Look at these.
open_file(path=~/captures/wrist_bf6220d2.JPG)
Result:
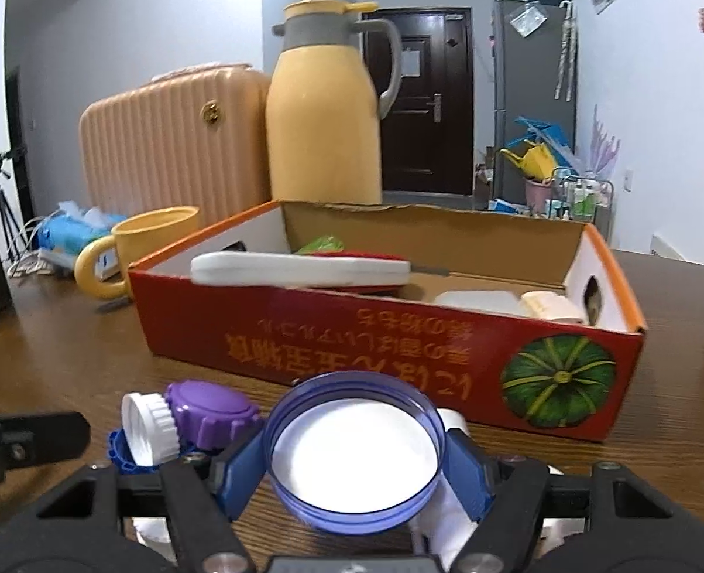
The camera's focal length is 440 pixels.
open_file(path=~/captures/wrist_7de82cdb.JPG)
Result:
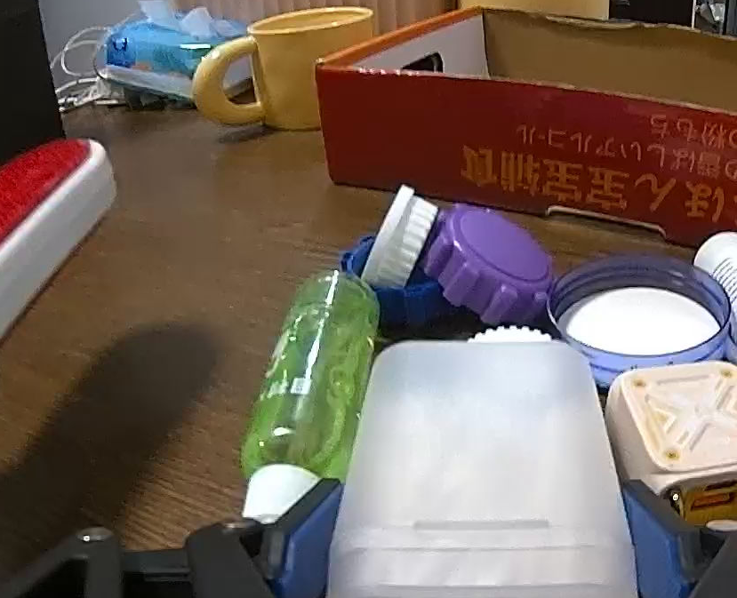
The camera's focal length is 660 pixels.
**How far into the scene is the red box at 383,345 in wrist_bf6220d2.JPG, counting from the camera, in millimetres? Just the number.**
226

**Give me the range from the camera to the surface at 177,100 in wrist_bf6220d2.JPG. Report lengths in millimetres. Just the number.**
491

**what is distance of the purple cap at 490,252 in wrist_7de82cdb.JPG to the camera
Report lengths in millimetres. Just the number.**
235

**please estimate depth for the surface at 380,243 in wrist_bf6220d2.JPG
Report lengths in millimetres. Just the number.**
450

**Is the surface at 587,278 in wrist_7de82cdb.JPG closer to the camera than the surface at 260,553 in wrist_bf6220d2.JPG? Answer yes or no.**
no

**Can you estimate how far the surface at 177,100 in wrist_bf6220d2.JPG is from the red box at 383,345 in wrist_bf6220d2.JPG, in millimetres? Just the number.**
448

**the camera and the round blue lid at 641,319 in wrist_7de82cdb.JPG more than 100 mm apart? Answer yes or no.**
yes

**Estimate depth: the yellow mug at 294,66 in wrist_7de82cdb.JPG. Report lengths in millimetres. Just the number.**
449

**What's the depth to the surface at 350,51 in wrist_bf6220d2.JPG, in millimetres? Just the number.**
467

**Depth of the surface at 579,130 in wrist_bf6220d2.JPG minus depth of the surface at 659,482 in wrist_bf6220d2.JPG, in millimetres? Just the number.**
2244

